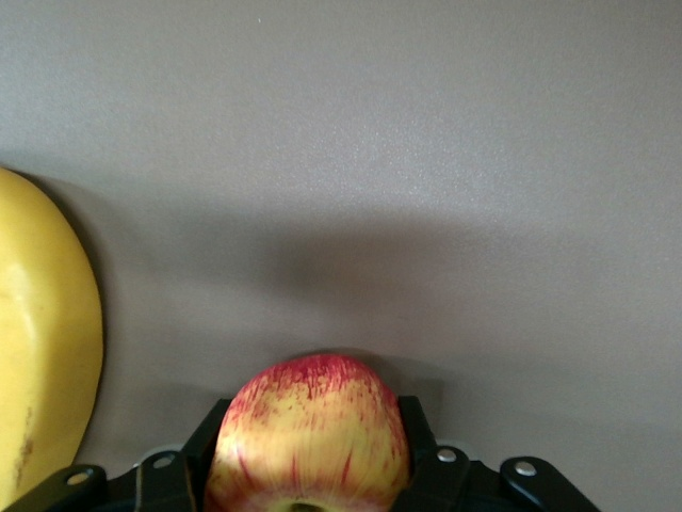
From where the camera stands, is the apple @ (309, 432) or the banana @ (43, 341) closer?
Should be the apple.
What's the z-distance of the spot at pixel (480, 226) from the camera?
Estimated at 159 mm.
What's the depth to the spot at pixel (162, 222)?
It's 169 mm away.
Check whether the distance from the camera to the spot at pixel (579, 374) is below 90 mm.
No
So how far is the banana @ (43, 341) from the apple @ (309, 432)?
About 103 mm.
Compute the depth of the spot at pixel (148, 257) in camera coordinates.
171 mm, roughly.
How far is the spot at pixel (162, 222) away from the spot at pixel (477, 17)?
Estimated: 145 mm.
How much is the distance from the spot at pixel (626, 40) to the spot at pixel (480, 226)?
Approximately 84 mm.
